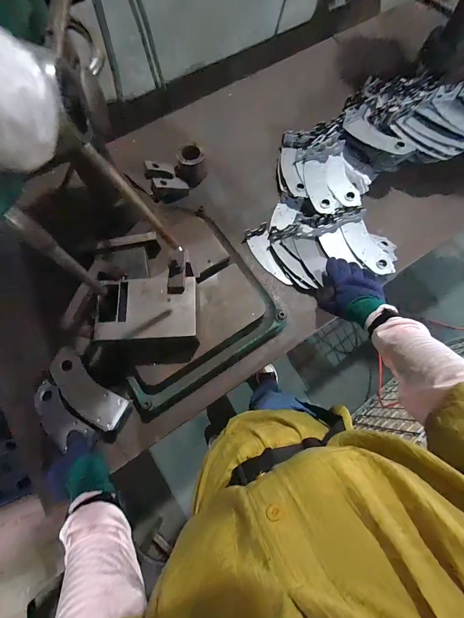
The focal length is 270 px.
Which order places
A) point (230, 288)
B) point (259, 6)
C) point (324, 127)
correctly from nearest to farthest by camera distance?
point (230, 288) < point (324, 127) < point (259, 6)

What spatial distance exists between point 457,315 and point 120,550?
5.760 ft

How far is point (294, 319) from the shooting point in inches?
25.83

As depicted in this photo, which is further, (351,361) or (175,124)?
(351,361)

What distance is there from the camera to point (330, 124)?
0.768 m

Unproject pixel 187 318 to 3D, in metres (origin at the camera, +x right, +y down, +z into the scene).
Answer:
(-0.082, 0.018, 0.507)

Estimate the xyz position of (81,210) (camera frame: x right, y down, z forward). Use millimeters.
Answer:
(-362, -237, 676)

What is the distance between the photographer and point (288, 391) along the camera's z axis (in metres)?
1.291

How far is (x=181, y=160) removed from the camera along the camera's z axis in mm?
731

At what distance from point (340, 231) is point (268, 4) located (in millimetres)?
1123

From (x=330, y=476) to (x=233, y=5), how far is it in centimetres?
159.5

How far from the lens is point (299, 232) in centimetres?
68.7

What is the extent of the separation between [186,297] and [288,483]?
1.194 feet

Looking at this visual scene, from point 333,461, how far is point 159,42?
152.4 cm

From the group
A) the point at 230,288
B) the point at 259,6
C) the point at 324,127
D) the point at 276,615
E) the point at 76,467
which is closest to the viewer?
the point at 276,615

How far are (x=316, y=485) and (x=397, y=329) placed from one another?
12.35 inches

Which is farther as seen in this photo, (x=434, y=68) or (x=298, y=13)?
(x=298, y=13)

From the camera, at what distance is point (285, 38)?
4.197 feet

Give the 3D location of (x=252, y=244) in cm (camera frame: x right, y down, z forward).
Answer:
(5.6, -16.6, 71.2)

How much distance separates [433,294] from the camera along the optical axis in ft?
4.848

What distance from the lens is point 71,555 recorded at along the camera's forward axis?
1.164ft

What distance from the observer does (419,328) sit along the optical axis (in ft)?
1.417
